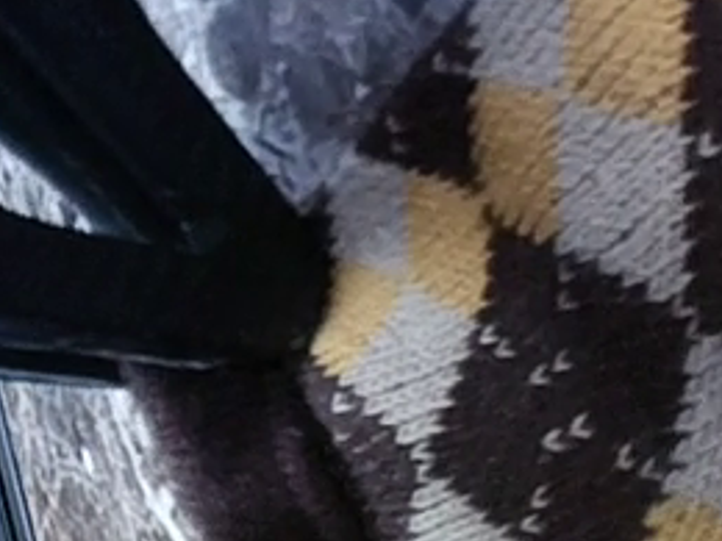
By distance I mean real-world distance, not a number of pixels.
(1) Estimate the distance that separates the spot at column 406, row 506 and the spot at column 220, row 448. Answer in a sentence.
Solution: The segment joining the spot at column 406, row 506 and the spot at column 220, row 448 has a length of 1.0 inches.
(2) Estimate the distance that separates the spot at column 534, row 328 and the spot at column 709, row 95. Answer in a sentence.
Solution: The segment joining the spot at column 534, row 328 and the spot at column 709, row 95 has a length of 1.0 inches.
(3) Estimate the distance that separates the spot at column 265, row 278 and the spot at column 79, row 295. Answer in a sentence.
Solution: The segment joining the spot at column 265, row 278 and the spot at column 79, row 295 has a length of 0.9 inches.
